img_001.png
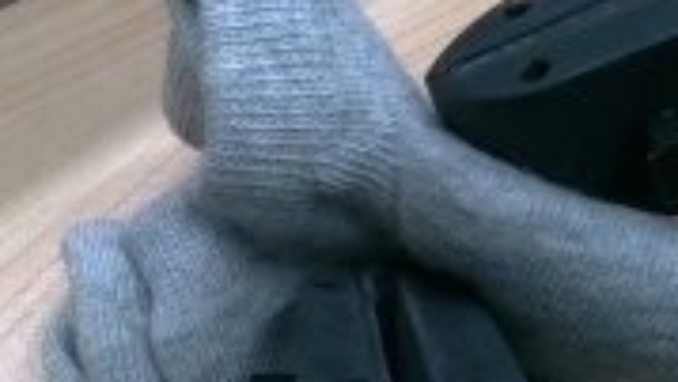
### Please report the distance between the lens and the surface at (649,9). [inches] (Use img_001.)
About 3.2 inches

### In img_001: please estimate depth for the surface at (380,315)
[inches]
About 3.5 inches

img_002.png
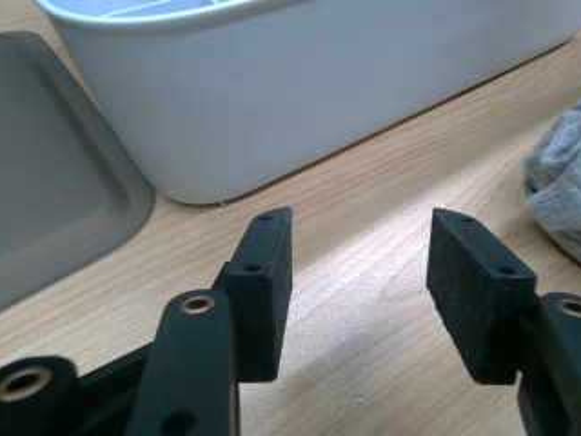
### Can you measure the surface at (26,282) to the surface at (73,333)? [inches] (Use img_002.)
About 1.2 inches

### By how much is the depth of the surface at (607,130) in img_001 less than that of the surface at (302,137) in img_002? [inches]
3.2 inches

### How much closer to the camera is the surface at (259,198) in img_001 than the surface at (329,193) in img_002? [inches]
3.4 inches

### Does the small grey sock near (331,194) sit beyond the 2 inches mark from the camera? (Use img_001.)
Yes

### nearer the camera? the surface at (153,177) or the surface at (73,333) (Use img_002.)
The surface at (73,333)

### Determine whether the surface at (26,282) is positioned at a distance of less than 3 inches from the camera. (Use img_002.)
No

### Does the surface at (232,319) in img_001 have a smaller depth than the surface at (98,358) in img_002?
Yes

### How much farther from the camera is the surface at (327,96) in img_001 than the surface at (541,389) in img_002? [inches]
1.1 inches

